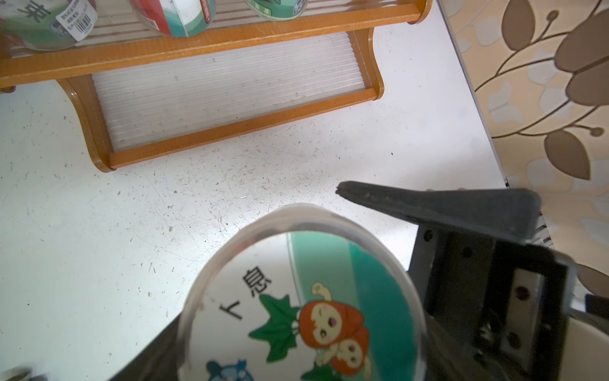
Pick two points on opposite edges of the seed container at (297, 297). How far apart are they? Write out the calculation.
Actual size ≈ 7.5 cm
Edge pixels: (189, 292), (416, 292)
Size in pixels = 416 − 189 = 227 px
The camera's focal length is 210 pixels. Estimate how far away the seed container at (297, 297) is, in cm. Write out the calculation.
Depth = focal length × actual size / size in pixels = 210 × 7.5 / 227 = 6.9 cm
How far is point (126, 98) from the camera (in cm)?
34.2
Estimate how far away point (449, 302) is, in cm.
11.6
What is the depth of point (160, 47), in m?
0.210
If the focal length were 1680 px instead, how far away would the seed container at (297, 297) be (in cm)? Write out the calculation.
Depth = focal length × actual size / size in pixels = 1680 × 7.5 / 227 = 55.5 cm
